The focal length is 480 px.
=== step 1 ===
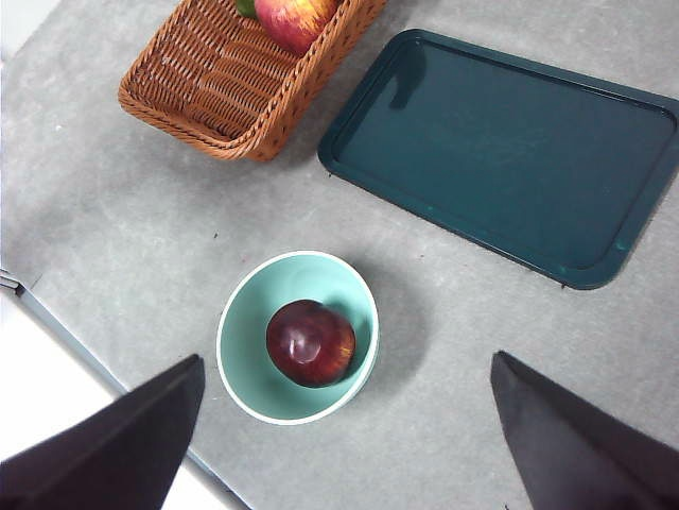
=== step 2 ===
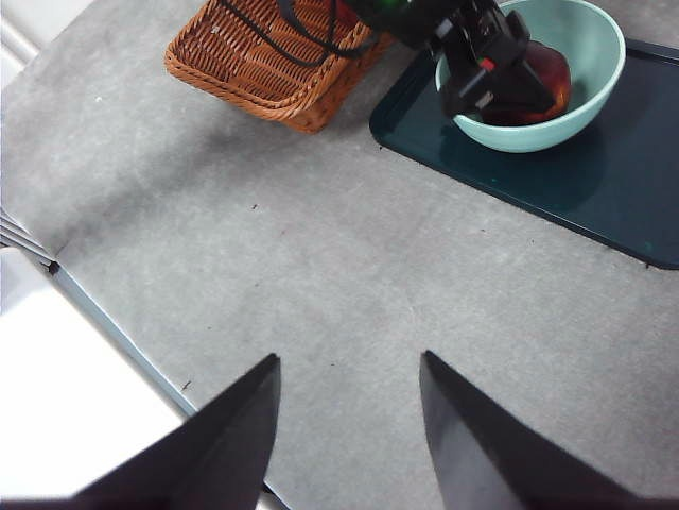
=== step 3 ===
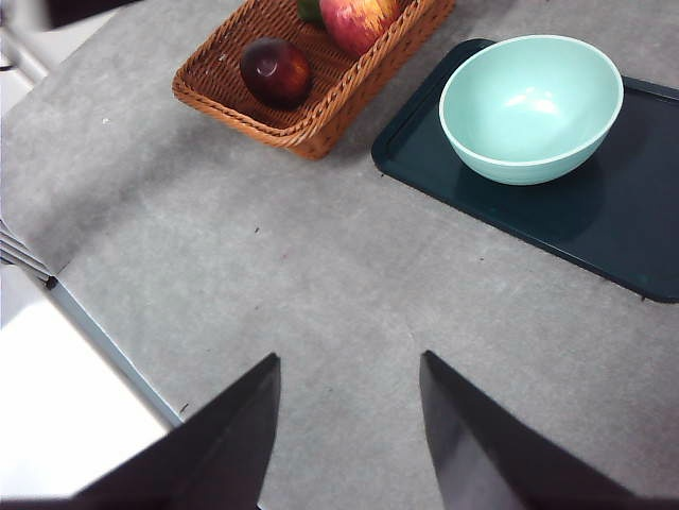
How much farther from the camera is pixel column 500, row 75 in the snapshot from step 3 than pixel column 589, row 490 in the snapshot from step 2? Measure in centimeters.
31.5 centimetres
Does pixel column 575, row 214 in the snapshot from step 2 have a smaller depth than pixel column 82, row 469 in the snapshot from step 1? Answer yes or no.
No
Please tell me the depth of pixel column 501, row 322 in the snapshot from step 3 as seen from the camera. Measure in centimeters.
About 32.4 centimetres
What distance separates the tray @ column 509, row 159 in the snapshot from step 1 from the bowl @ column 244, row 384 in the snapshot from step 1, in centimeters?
About 26.8 centimetres
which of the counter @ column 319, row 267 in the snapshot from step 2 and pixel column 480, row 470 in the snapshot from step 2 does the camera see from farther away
The counter @ column 319, row 267 in the snapshot from step 2
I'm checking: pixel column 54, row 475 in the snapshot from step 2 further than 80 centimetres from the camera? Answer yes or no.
No
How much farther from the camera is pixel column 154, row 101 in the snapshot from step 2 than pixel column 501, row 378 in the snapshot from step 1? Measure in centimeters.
42.3 centimetres
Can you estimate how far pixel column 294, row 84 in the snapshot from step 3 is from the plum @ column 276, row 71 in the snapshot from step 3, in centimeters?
About 2.0 centimetres
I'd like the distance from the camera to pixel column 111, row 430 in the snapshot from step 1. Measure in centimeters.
About 8.4 centimetres
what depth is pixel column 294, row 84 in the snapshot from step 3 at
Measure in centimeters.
About 45.5 centimetres
